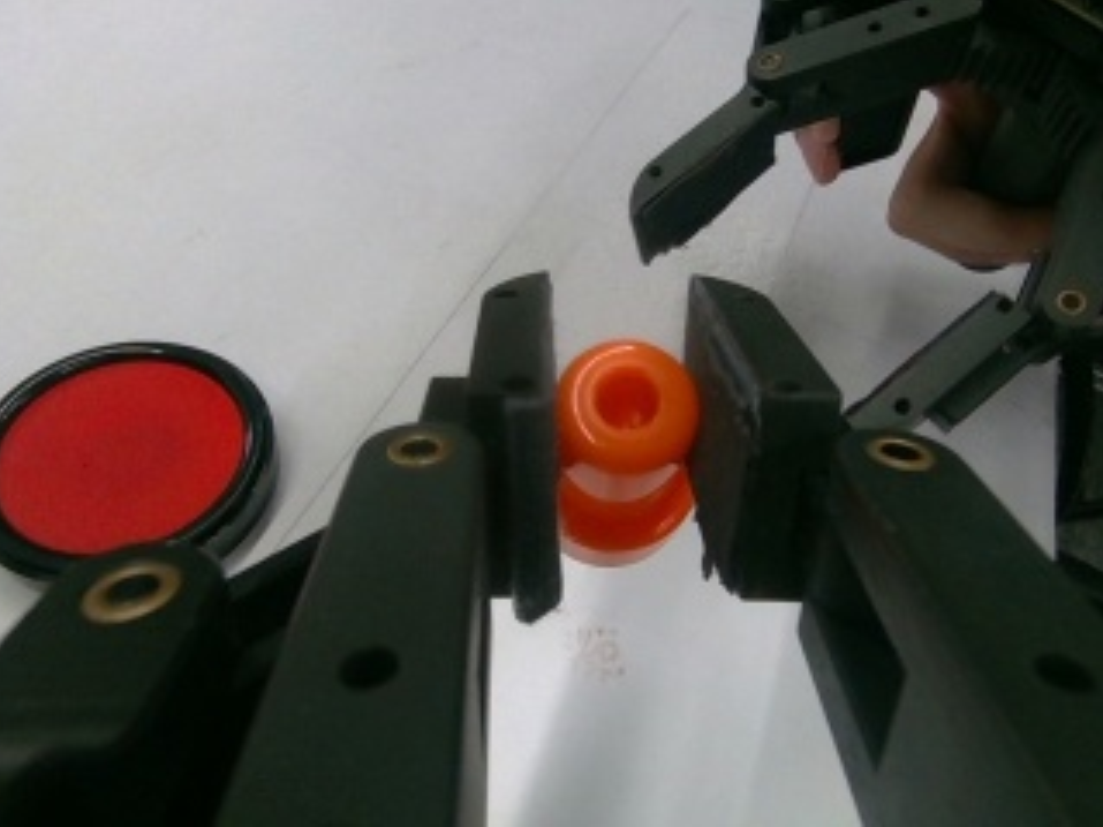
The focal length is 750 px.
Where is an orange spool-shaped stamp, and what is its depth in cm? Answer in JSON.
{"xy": [624, 392], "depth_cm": 10.5}
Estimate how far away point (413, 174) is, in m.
0.28
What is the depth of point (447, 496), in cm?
7.1
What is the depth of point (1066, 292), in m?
0.14
